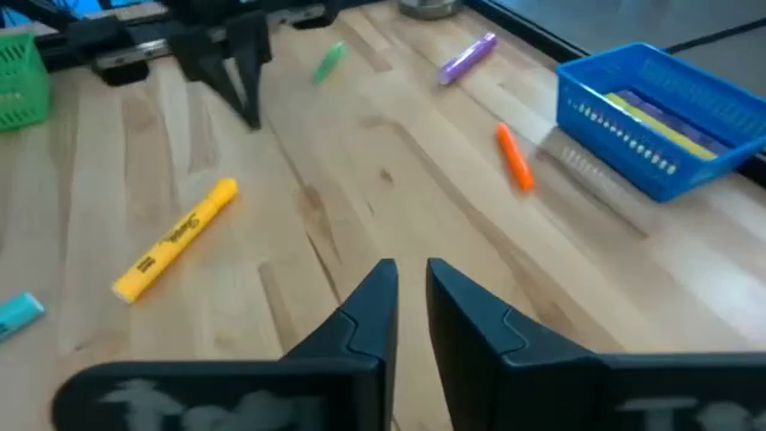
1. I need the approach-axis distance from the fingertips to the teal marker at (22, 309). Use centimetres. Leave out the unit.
12.0
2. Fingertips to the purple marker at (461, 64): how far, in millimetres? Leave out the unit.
398
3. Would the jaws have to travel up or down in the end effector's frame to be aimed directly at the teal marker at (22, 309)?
down
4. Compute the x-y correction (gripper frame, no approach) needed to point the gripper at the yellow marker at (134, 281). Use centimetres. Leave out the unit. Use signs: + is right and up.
(-18.0, -8.3)
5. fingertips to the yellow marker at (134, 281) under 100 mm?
no
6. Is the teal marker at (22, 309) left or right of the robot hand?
left
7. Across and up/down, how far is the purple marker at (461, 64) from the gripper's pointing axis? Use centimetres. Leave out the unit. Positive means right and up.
(8.2, 5.8)
